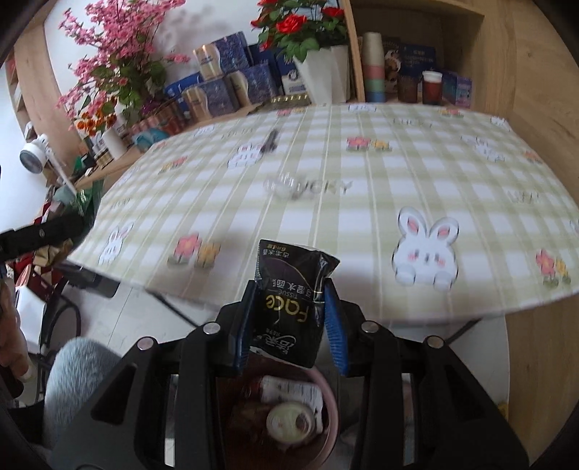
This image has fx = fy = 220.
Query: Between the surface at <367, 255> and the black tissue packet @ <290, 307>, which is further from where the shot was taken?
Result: The surface at <367, 255>.
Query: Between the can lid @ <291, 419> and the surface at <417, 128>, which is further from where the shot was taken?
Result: The surface at <417, 128>.
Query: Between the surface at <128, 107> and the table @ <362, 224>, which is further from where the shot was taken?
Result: The surface at <128, 107>.
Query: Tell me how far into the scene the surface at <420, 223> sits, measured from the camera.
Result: Approx. 21.6 cm.
